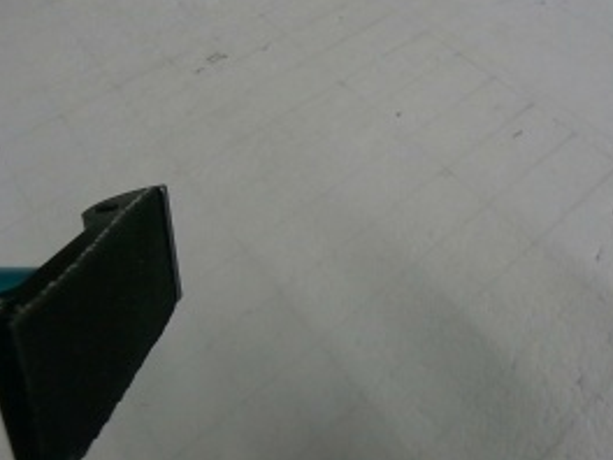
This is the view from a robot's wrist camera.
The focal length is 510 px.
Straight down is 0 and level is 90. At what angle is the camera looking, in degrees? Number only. 32
